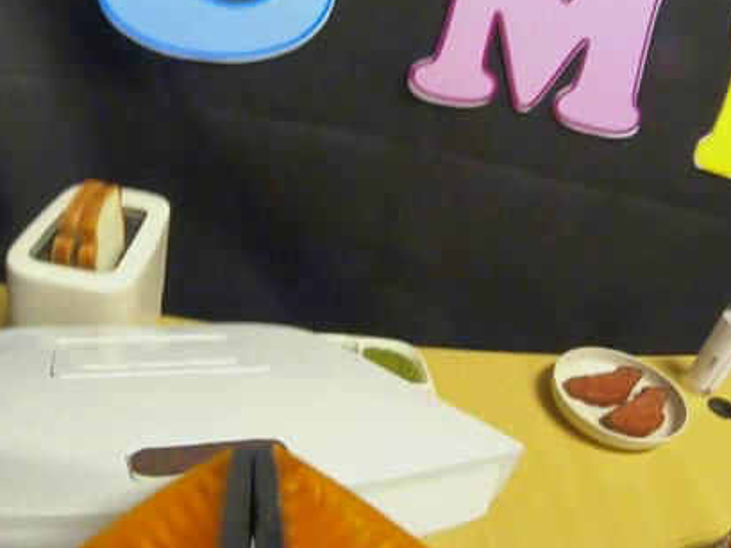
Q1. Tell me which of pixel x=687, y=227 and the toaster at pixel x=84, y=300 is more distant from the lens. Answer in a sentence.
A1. Pixel x=687, y=227 is farther.

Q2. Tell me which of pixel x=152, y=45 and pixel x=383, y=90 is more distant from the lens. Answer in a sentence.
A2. Pixel x=383, y=90 is farther.

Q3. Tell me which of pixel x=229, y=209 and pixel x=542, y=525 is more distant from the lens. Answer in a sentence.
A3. Pixel x=229, y=209 is farther.

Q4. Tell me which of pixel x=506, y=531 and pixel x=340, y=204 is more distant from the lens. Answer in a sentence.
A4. Pixel x=340, y=204 is farther.

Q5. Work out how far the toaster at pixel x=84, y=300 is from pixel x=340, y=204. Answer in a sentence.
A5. The distance is about 34.7 cm.

